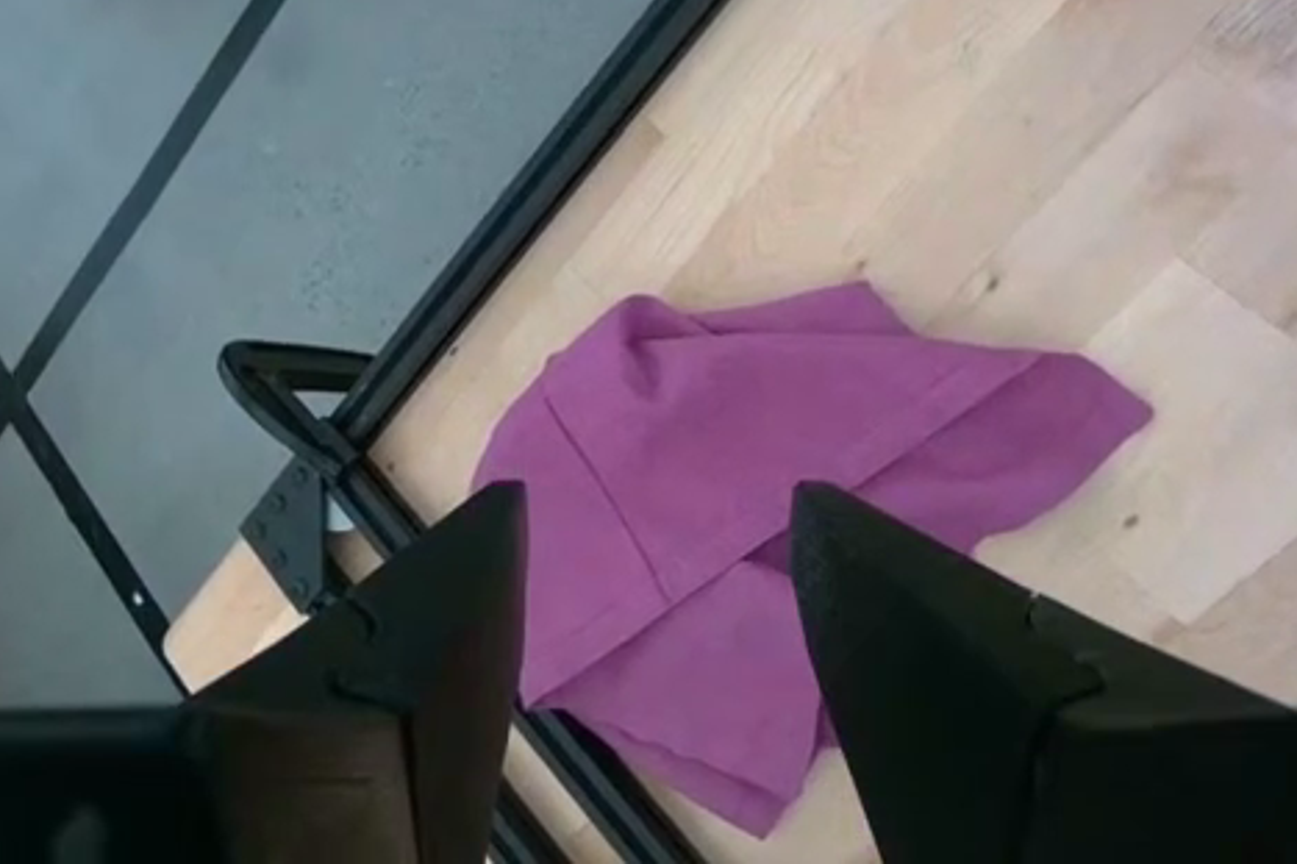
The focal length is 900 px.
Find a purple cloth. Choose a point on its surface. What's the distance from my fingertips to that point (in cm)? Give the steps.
Where the fingertips would meet: pixel (665, 530), depth ≈ 11.0 cm
Purple cloth: pixel (690, 409), depth ≈ 36.3 cm
Ahead = object depth - fingertip depth = 36.3 - 11.0 = 25.3 cm
Right of the fingertips ≈ 3.3 cm
Down from the fingertips ≈ -0.4 cm
Distance = sqrt(ahead^2 + right^2 + down^2) = sqrt(25.3^2 + 3.3^2 + (-0.4)^2) = 25.5 cm
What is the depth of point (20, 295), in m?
1.89
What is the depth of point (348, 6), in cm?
154.6
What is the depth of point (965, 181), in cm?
35.7
